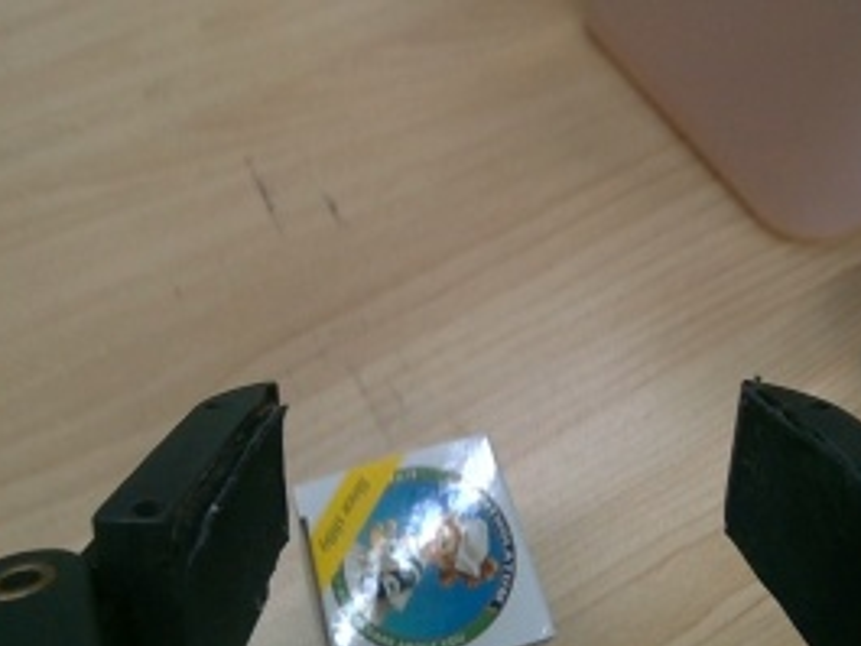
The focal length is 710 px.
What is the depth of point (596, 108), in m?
0.275
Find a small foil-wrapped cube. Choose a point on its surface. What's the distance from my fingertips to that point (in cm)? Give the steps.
Where the fingertips would meet: pixel (496, 436), depth: about 11.4 cm
Small foil-wrapped cube: pixel (427, 566), depth: about 14.3 cm
Ahead = object depth - fingertip depth = 14.3 - 11.4 = 2.9 cm
Right of the fingertips: about -1.1 cm
Down from the fingertips: about 2.8 cm
Total distance = sqrt(ahead^2 + right^2 + down^2) = sqrt(2.9^2 + (-1.1)^2 + 2.8^2) = 4.2 cm
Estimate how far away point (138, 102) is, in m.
0.286
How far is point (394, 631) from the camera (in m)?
0.138
